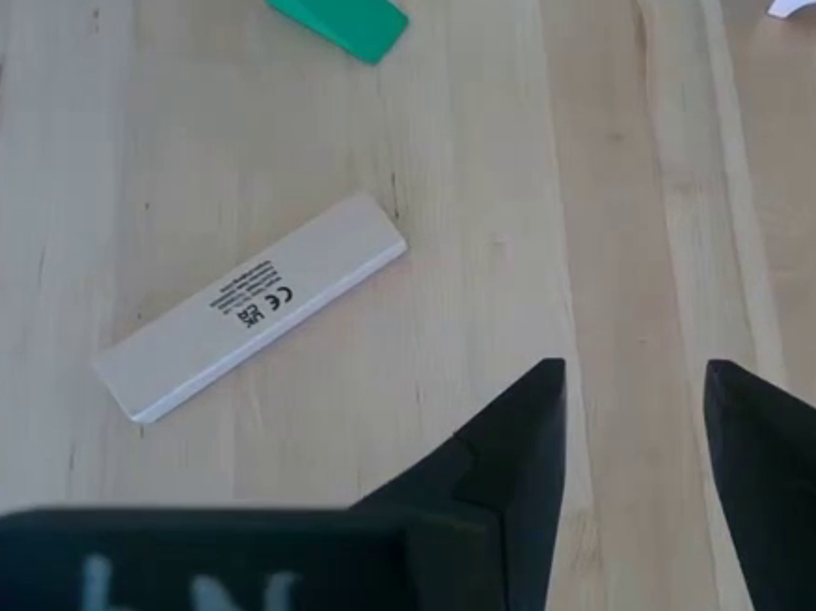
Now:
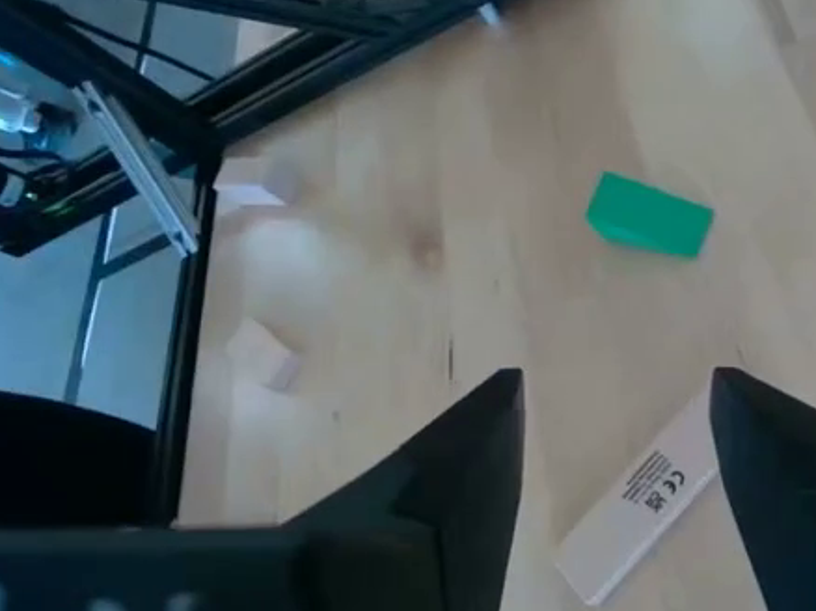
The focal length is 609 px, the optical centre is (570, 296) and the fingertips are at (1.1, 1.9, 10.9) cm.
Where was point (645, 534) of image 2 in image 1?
[228, 349]
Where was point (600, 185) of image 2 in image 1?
out of view
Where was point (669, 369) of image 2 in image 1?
[308, 178]
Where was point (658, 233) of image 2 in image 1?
[337, 21]
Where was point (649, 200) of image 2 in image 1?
out of view
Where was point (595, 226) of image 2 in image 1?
out of view
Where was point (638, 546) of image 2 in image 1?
[216, 361]
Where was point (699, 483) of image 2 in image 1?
[311, 302]
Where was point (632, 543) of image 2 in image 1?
[210, 356]
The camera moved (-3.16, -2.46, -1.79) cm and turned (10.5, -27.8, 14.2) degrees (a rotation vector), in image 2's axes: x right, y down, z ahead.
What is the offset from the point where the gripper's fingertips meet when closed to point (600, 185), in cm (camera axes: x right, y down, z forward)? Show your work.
In image 1: out of view, so can't triangulate
Depth by eye ≈ 34.1 cm
Right of the camera = (x - centre x) × depth / focal length = (600 - 570) × 34.1 / 609 = 1.7 cm
Down from the camera = (y - centre y) × depth / focal length = (185 - 296) × 34.1 / 609 = -6.2 cm
From the fingertips = (right, down, depth) - fingertips = (1.7, -6.2, 34.1) - (1.1, 1.9, 10.9) = (0.6, -8.1, 23.2) cm
Is that point where the fingertips would close? no
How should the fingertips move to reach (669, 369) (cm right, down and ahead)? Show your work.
In image 1: (308, 178)
Lens distortion: small
With the camera's turn undone = (308, 178) rotated by (-10.5, 27.8, -14.2) degrees = (612, 323)
Shift in x = 612 - 669 = -57 px
Pixels from centre = 612 - 570 = 42 px
Depth = (focal length × move right - pixels from centre × move ahead) / shift = (609 × (-3.16) - 42 × (-1.79)) / (-57) = (-1924.44 - (-75.18)) / (-57) = -1849.26 / (-57) = 32.4 cm
Right of the camera = (x - centre x) × depth / focal length = (669 - 570) × 32.4 / 609 = 5.3 cm
Down from the camera = (y - centre y) × depth / focal length = (369 - 296) × 32.4 / 609 = 3.9 cm
From the fingertips = (right, down, depth) - fingertips = (5.3, 3.9, 32.4) - (1.1, 1.9, 10.9) = (4.2, 2.0, 21.5) cm
Is that point where the fingertips would close? no
